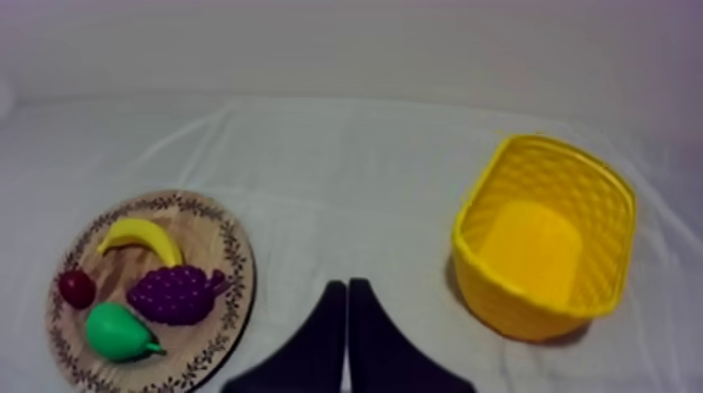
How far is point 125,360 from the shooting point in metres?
0.368

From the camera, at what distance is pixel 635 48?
0.495m

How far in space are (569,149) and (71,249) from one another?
0.661 metres

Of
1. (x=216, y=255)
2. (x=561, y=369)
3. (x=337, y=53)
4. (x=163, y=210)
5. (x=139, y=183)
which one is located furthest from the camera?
(x=337, y=53)

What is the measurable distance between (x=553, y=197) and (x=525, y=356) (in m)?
0.206

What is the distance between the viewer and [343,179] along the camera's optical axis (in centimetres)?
53.6

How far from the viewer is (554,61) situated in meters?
0.545

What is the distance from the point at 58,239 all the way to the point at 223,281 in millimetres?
300

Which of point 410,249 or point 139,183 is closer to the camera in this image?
point 410,249

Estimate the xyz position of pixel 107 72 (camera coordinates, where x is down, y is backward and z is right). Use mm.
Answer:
(-248, -661, -507)

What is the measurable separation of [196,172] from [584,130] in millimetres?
609

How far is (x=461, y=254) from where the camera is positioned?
34.7cm

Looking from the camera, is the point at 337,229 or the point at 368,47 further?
the point at 368,47

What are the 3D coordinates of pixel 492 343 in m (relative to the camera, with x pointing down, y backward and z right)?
(0.152, -0.389, 0.134)

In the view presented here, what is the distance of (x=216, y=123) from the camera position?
24.45 inches

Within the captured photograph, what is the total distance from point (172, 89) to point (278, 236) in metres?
0.410

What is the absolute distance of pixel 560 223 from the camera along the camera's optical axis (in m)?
0.475

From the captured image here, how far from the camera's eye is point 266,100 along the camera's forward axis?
65.2 cm

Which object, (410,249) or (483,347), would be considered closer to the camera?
(483,347)

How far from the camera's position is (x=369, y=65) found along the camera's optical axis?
607 mm

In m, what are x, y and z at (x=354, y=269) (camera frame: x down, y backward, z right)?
(0.080, -0.451, -0.010)

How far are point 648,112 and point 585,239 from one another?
0.308 meters

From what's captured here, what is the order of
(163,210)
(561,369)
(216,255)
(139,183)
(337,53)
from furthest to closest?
(337,53), (139,183), (163,210), (216,255), (561,369)
